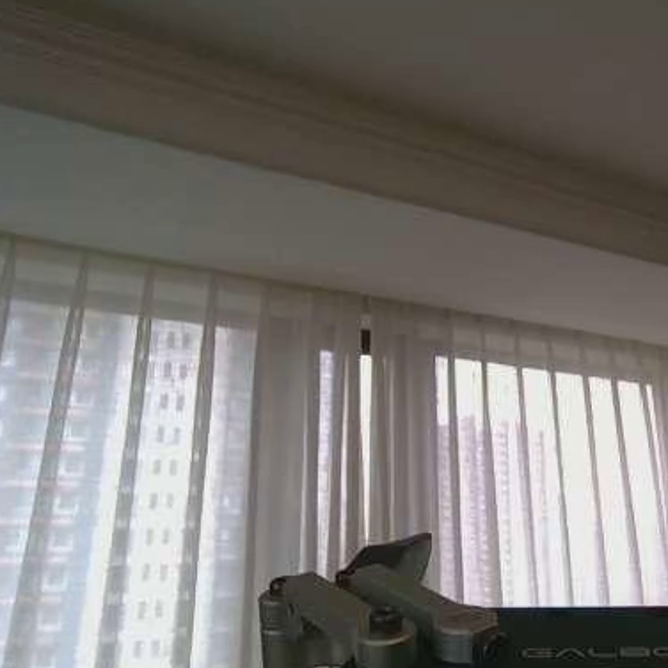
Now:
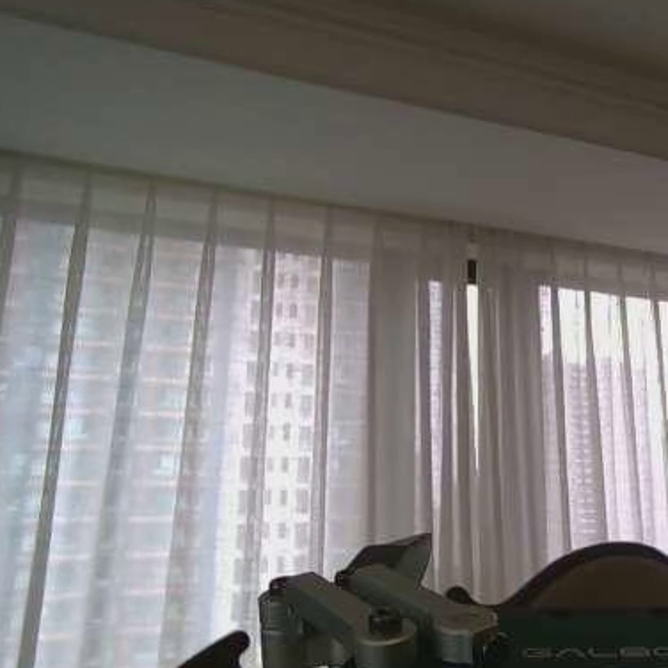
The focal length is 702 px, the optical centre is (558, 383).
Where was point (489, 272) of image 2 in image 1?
[383, 342]
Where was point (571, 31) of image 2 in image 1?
[466, 113]
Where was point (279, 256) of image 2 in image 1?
[157, 321]
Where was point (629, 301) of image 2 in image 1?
[526, 372]
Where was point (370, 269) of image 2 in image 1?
[257, 336]
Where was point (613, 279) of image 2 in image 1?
[510, 351]
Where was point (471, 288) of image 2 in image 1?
[365, 357]
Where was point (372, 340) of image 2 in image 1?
[256, 409]
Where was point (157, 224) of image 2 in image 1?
[16, 285]
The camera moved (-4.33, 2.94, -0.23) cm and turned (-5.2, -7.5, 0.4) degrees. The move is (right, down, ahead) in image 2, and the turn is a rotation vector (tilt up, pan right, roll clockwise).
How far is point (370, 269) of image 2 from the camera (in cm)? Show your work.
In image 1: (257, 336)
Lens distortion: small
With the camera's turn undone = (257, 336) rotated by (5.2, 7.5, -0.4) degrees = (358, 277)
Parallax in x = 358 − 370 = -12 px
Pixels from centre = 358 − 558 = -200 px
Depth = (focal length × move right − pixels from centre × move ahead) / parallax = (702 × (-4.33) − (-200) × (-0.23)) / (-12) = (-3039.66 − 46) / (-12) = -3085.66 / (-12) = 257.1 cm
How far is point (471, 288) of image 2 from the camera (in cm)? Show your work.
In image 1: (365, 357)
Lens distortion: small
With the camera's turn undone = (365, 357) rotated by (5.2, 7.5, -0.4) degrees = (460, 295)
Parallax in x = 460 − 471 = -11 px
Pixels from centre = 460 − 558 = -98 px
Depth = (focal length × move right − pixels from centre × move ahead) / parallax = (702 × (-4.33) − (-98) × (-0.23)) / (-11) = (-3039.66 − 22.54) / (-11) = -3062.2 / (-11) = 278.4 cm
